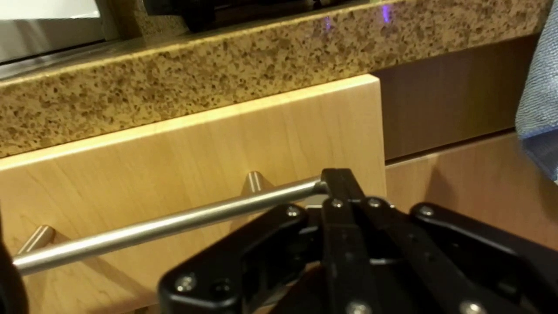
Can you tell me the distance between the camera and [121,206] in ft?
0.60

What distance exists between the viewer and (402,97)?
250mm

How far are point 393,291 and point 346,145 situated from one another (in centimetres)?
11.6

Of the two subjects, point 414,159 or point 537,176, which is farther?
point 537,176

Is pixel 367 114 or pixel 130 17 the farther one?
pixel 130 17

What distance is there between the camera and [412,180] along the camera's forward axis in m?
0.28

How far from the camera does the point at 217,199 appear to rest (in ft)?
0.63

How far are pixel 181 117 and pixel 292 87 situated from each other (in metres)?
0.07

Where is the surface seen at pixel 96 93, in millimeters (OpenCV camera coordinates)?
(-103, -36, 180)

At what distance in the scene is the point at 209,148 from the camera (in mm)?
178

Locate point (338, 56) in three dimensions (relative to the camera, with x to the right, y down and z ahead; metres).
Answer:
(0.035, -0.062, 0.195)

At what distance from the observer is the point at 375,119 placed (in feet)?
0.62

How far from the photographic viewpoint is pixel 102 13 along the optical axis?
634 millimetres

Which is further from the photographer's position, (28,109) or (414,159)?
(414,159)

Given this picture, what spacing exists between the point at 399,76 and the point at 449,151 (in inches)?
3.50

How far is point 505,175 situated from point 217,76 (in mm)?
282

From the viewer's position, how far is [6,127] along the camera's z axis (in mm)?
178
